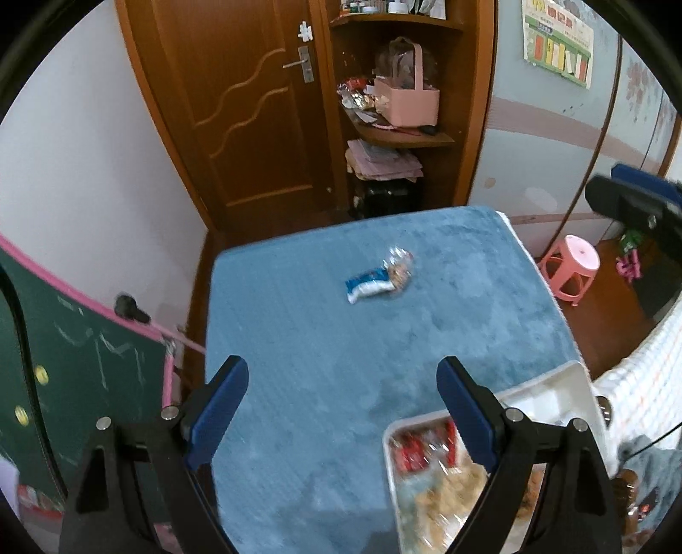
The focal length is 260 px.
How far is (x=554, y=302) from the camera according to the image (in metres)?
0.392

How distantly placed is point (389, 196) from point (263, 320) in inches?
33.01

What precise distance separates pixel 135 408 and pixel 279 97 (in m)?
1.308

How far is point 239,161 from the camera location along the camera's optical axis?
3.999ft

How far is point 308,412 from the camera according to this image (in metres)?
0.350

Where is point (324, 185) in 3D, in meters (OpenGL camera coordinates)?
(-0.084, 0.611, -1.454)

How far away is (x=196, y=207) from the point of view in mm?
1364

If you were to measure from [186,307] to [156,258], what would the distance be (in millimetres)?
324

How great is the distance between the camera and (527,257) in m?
0.458

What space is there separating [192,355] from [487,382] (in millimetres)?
1221

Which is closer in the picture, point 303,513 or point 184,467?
point 184,467

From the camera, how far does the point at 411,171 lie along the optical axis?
1.005 metres

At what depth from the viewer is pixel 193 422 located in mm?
66

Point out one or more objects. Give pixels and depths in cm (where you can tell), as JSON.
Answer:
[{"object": "white tray", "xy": [550, 386], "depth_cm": 30.1}, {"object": "blue table cloth", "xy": [299, 341], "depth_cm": 41.4}, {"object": "pink stool", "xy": [573, 264]}]

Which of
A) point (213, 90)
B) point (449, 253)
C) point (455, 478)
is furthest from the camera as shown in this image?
point (213, 90)

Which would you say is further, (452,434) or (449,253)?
(449,253)

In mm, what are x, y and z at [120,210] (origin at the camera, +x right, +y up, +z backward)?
(-844, 303, -715)

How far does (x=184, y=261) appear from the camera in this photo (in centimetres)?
120.9
